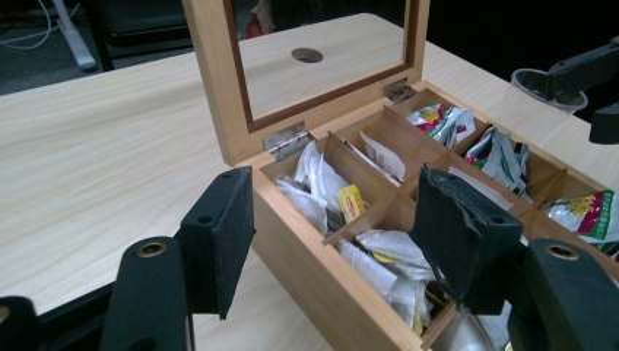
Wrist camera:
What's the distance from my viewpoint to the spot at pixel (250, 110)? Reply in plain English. The spot at pixel (250, 110) lies at roughly 20.6 cm from the camera.
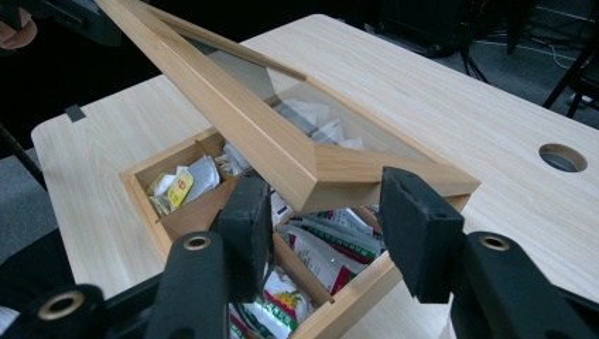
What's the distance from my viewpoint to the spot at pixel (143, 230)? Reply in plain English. The spot at pixel (143, 230) lies at roughly 33.8 cm from the camera.
